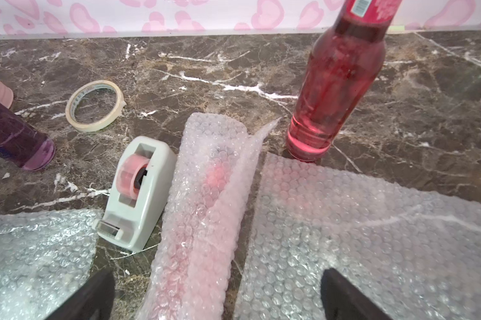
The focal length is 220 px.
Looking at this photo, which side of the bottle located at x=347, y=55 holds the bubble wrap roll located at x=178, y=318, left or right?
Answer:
Left.
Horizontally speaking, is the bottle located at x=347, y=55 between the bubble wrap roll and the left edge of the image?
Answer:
No.
